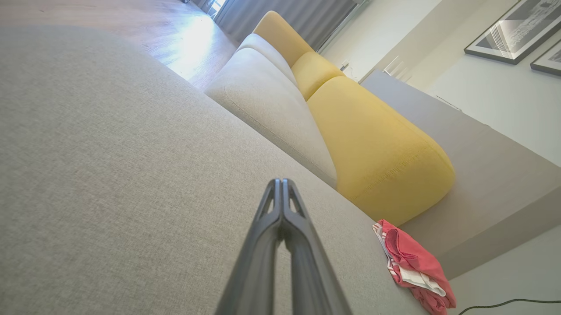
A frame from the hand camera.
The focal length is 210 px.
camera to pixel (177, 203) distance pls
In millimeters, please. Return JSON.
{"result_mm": 212}

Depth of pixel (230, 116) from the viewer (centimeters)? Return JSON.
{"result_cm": 45.3}

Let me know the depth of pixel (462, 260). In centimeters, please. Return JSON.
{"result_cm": 78.6}

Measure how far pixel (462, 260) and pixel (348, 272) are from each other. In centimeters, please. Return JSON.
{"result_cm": 76.7}

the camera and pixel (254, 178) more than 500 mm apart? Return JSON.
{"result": false}

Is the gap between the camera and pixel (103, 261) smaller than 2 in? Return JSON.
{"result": false}

